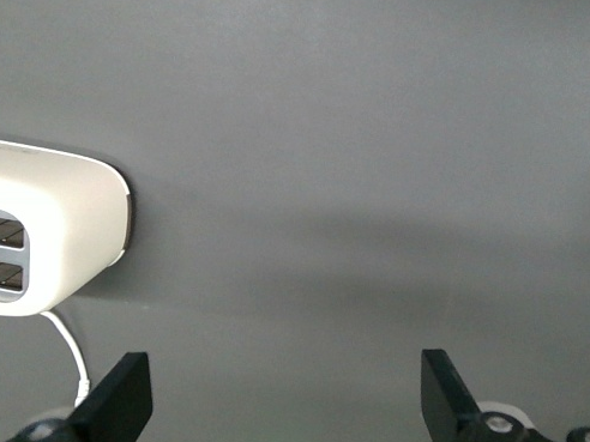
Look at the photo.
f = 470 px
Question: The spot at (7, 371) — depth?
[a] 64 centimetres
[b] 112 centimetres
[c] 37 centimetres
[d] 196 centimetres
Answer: [a]

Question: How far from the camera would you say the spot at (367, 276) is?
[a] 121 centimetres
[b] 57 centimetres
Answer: [b]

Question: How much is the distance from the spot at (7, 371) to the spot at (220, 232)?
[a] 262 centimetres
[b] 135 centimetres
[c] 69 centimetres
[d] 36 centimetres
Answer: [d]

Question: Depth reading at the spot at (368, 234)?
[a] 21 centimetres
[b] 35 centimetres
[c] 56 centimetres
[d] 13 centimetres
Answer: [c]

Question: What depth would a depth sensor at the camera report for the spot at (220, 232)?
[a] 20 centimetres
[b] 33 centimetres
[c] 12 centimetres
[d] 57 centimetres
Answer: [d]

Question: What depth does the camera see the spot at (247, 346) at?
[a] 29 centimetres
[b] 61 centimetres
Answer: [b]

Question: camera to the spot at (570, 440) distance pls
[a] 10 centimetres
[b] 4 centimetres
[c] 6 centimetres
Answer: [a]

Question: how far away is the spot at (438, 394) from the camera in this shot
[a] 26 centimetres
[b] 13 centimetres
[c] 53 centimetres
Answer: [b]

